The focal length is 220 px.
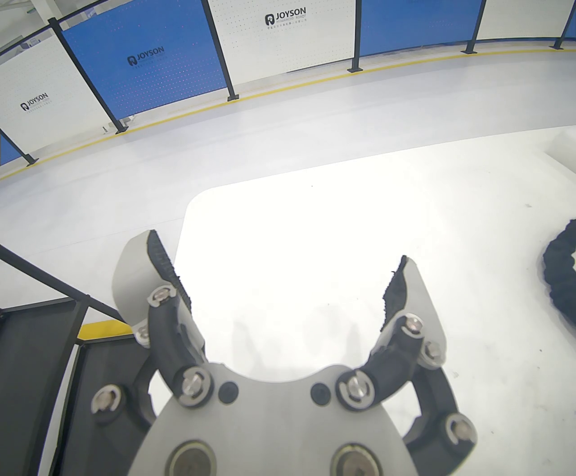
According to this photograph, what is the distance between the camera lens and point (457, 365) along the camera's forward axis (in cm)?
18.7

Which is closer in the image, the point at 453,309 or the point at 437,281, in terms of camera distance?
the point at 453,309

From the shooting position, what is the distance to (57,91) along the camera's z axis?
199.3 cm

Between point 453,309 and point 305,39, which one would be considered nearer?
point 453,309

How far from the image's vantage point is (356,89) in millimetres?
2004

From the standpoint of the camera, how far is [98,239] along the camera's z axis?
4.480 feet

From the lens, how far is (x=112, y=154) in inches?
82.10

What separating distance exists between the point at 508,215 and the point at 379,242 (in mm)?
189

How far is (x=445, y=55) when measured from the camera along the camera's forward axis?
87.89 inches

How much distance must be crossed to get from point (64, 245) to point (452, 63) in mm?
3905

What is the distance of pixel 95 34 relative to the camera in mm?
1697

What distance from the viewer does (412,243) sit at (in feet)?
0.90

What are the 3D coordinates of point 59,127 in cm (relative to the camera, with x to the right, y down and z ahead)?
(-249.0, -131.9, 227.0)

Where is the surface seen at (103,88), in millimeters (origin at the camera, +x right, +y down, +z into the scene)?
(-1762, -1579, 2050)

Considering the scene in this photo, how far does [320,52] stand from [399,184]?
8.530 ft

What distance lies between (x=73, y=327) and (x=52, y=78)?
2.92 m

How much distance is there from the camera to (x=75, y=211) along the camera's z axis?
1.61 metres

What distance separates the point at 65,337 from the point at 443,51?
12.819 ft

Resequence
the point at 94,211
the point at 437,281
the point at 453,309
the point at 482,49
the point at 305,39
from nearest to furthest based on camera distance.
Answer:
the point at 453,309
the point at 437,281
the point at 94,211
the point at 305,39
the point at 482,49

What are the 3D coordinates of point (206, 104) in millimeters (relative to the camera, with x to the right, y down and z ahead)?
(-770, -1540, 2360)

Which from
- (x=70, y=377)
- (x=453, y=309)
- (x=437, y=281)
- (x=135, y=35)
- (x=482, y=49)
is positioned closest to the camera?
(x=453, y=309)

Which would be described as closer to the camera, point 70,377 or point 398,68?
point 70,377

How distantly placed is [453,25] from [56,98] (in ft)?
14.35
